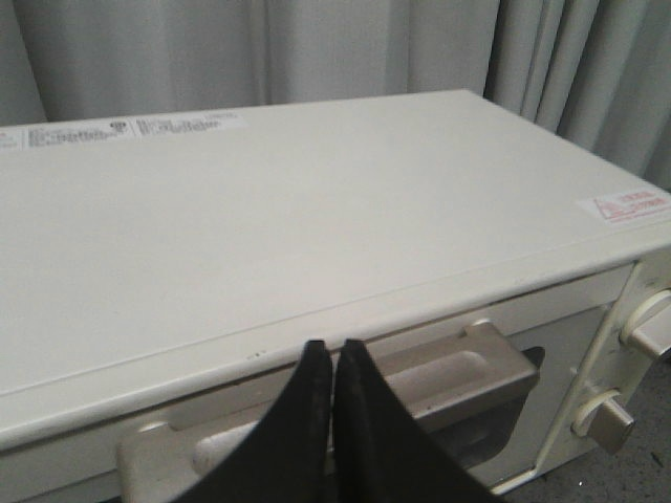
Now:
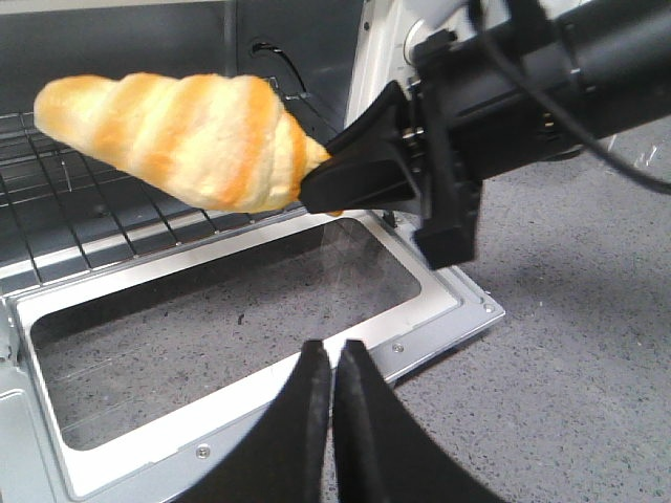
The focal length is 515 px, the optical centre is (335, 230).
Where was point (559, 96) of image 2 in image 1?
out of view
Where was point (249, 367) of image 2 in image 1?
out of view
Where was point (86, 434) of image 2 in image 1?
out of view
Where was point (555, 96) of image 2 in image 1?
out of view
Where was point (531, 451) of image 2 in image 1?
out of view
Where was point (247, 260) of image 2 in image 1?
out of view
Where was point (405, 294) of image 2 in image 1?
out of view
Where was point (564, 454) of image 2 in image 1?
out of view
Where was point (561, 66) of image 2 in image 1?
out of view
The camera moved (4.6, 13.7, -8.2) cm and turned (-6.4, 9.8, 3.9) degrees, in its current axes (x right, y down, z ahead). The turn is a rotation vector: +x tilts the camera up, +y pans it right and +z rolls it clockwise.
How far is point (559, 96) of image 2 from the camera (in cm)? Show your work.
Match in image 1: out of view, so can't triangulate
Depth: about 20.4 cm
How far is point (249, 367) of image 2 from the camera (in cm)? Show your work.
Match in image 1: out of view, so can't triangulate
Depth: about 32.1 cm
